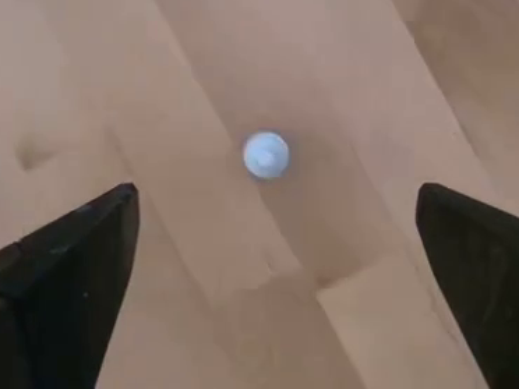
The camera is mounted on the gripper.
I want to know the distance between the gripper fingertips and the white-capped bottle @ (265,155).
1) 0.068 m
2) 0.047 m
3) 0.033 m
1)

